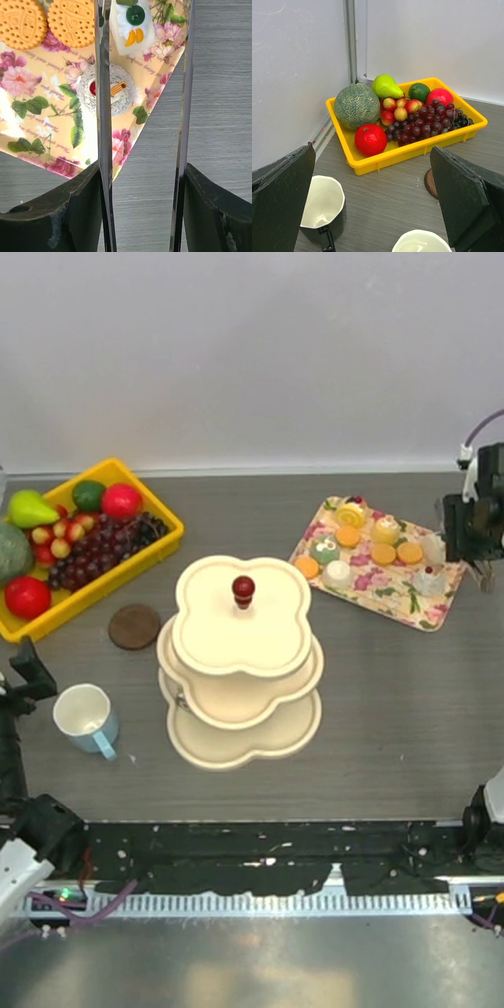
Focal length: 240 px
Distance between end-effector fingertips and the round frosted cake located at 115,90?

about 9.4 centimetres

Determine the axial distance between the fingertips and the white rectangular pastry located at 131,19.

about 10.8 centimetres

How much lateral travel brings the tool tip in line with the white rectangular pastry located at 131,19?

left: 1.0 centimetres

